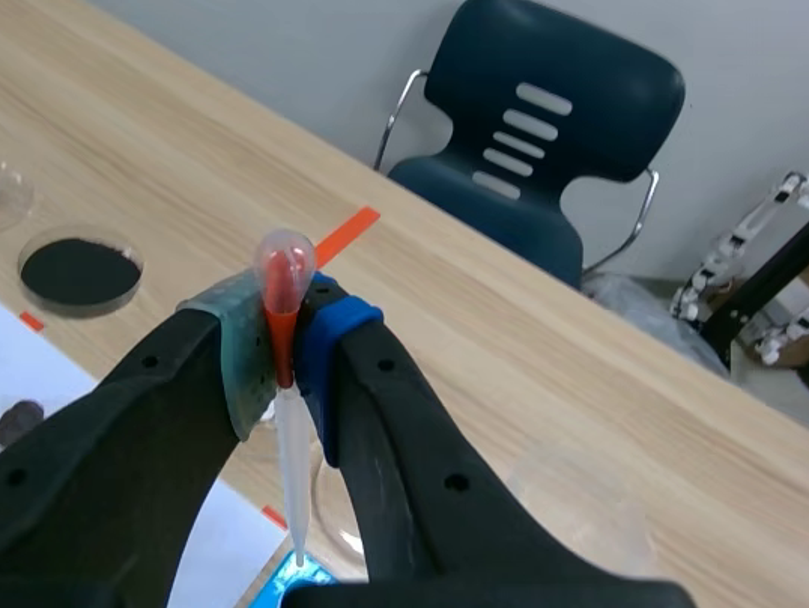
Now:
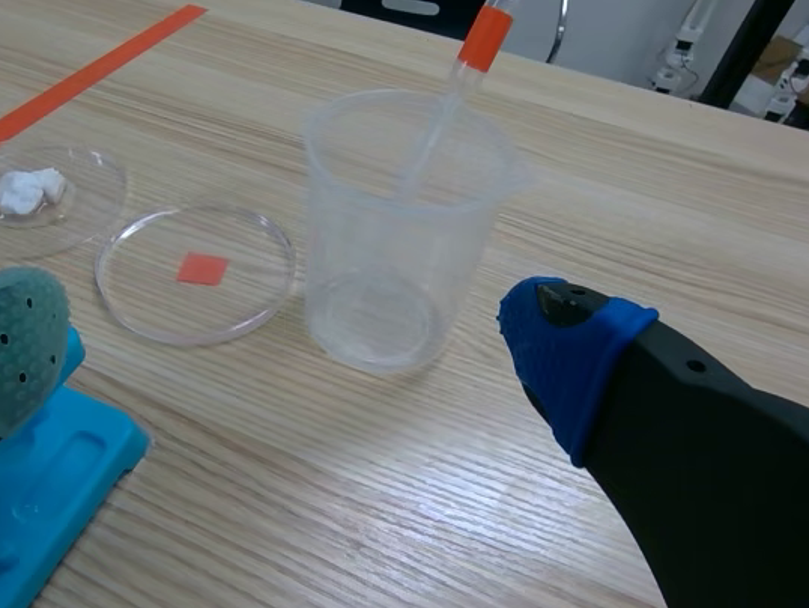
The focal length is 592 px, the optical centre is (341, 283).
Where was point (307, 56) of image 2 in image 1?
[456, 285]
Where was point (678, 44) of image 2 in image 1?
[733, 238]
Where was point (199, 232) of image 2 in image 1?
hidden
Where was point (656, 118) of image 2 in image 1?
[716, 406]
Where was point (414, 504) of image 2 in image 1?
out of view
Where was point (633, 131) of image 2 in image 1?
[697, 418]
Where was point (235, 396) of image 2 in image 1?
out of view
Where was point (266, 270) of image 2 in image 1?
hidden
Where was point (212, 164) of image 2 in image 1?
hidden
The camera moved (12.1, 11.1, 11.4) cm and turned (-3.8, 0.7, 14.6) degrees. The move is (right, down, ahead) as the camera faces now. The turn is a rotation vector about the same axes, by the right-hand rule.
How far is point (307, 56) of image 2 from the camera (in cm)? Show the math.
In image 1: (456, 285)
Lens distortion: small
Corrected for the turn = (456, 285) rotated by (3.8, -0.7, -14.6) degrees = (441, 218)
Shift in y = 218 - 56 = 162 px
Pixels from centre = 218 - 283 = -65 px
Depth = (focal length * move down - pixels from centre * move ahead) / shift = (592 * 11.1 - (-65) * 11.4) / 162 = (6571.2 - (-741)) / 162 = 7312.2 / 162 = 45.1 cm
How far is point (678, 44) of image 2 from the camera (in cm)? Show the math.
In image 1: (733, 238)
Lens distortion: small
Corrected for the turn = (733, 238) rotated by (3.8, -0.7, -14.6) degrees = (699, 102)
Shift in y = 102 - 44 = 58 px
Pixels from centre = 102 - 283 = -181 px
Depth = (focal length * move down - pixels from centre * move ahead) / shift = (592 * 11.1 - (-181) * 11.4) / 58 = (6571.2 - (-2063.4)) / 58 = 8634.6 / 58 = 148.9 cm
